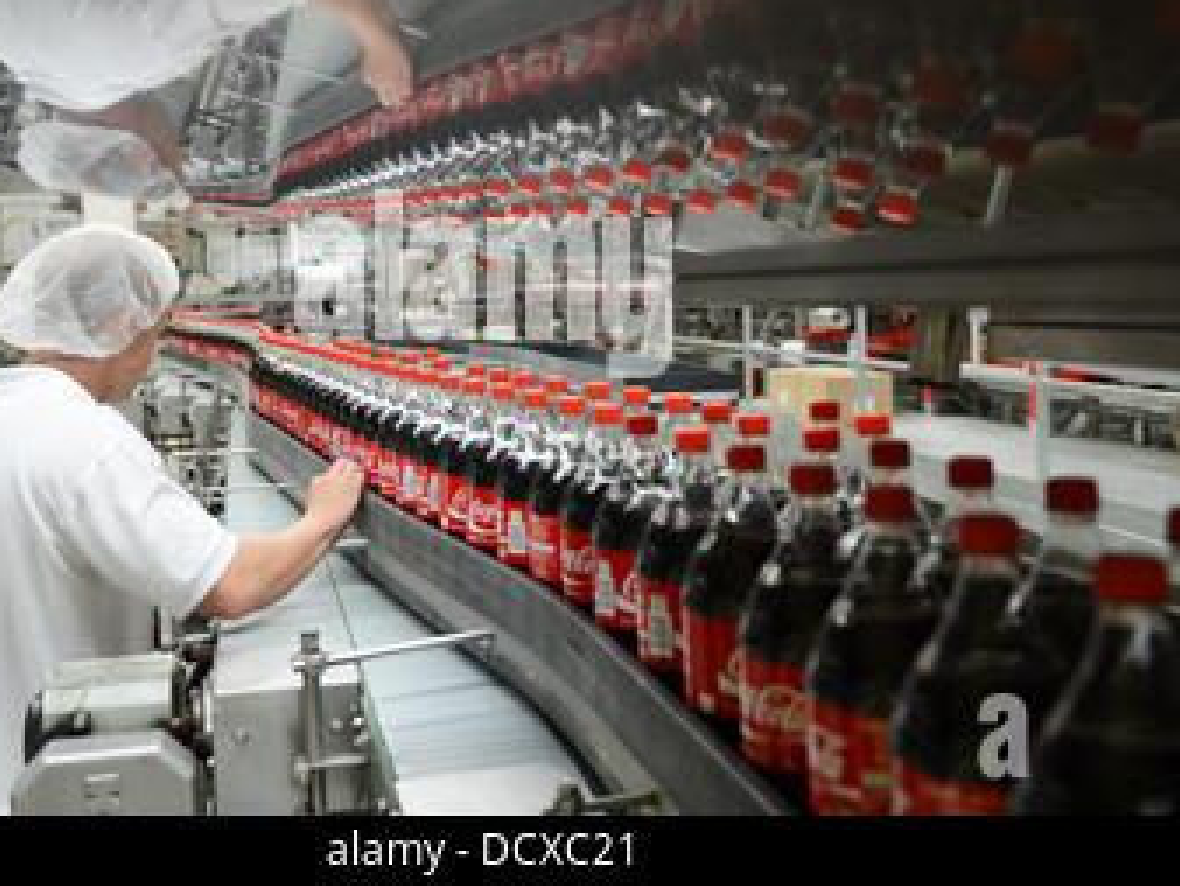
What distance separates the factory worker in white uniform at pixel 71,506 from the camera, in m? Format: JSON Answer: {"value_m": 2.25}
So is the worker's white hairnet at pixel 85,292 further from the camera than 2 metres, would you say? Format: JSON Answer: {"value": true}
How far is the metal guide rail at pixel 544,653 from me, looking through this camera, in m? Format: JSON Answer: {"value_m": 1.97}
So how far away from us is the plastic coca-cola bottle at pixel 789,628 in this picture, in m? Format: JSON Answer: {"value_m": 1.49}
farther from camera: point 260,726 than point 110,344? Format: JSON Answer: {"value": false}
